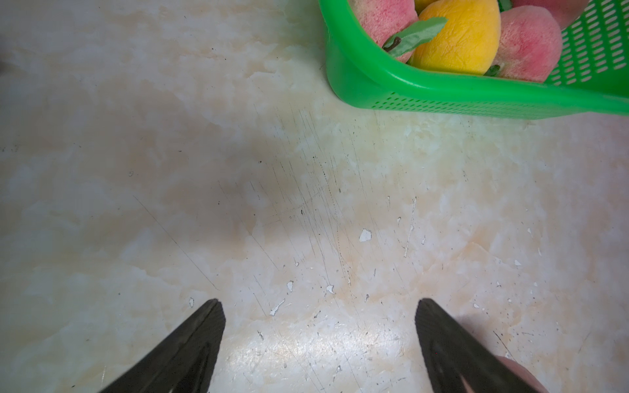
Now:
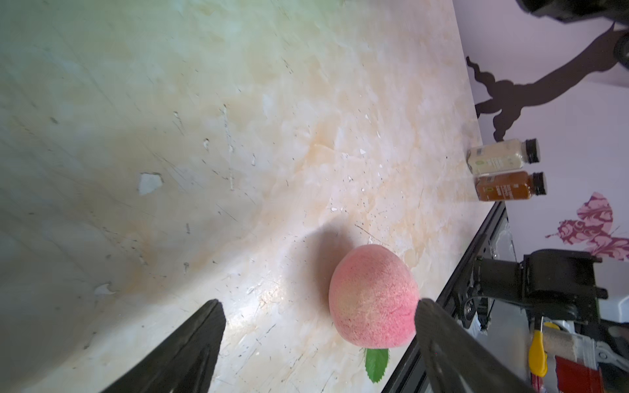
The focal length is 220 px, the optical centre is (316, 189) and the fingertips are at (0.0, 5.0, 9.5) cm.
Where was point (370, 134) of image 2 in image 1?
[529, 248]
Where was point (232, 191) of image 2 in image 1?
[405, 257]
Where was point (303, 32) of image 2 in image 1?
[483, 150]
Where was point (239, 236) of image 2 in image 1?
[400, 292]
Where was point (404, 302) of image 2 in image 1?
out of view
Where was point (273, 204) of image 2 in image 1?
[428, 279]
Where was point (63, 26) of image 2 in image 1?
[356, 144]
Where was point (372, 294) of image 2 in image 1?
out of view
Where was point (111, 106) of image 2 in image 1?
[362, 187]
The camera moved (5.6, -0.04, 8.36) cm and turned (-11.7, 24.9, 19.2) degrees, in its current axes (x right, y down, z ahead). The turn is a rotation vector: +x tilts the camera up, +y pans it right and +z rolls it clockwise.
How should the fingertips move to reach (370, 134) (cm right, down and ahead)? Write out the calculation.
Same point in image 1: (529, 248)
Lens distortion: small
Corrected for the turn = (529, 248) rotated by (11.7, -24.9, -19.2) degrees = (392, 152)
Parallax in x = 392 - 370 = 22 px
Pixels from centre = 392 - 316 = 76 px
Depth = (focal length * move right - pixels from centre * move ahead) / parallax = (220 * 5.6 - 76 * 8.36) / 22 = (1232 - 635.36) / 22 = 596.64 / 22 = 27.1 cm
Right of the camera ≈ 6.6 cm
Down from the camera ≈ -6.3 cm
Offset = (right, down, depth) - fingertips = (6.6, -6.3, 27.1) - (0.0, 5.0, 9.5) = (6.6, -11.3, 17.6) cm
Is that point where the fingertips would close? no
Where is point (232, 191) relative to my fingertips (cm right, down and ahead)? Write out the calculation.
Same point in image 1: (405, 257)
Lens distortion: small
Corrected for the turn = (405, 257) rotated by (11.7, -24.9, -19.2) degrees = (313, 193)
Parallax in x = 313 - 232 = 81 px
Pixels from centre = 313 - 316 = -3 px
Depth = (focal length * move right - pixels from centre * move ahead) / parallax = (220 * 5.6 - (-3) * 8.36) / 81 = (1232 - (-25.08)) / 81 = 1257.08 / 81 = 15.5 cm
Right of the camera = (x - centre x) * depth / focal length = (232 - 316) * 15.5 / 220 = -5.9 cm
Down from the camera = (y - centre y) * depth / focal length = (191 - 189) * 15.5 / 220 = 0.1 cm
Offset = (right, down, depth) - fingertips = (-5.9, 0.1, 15.5) - (0.0, 5.0, 9.5) = (-5.9, -4.9, 6.0) cm
Is that point where the fingertips would close? no
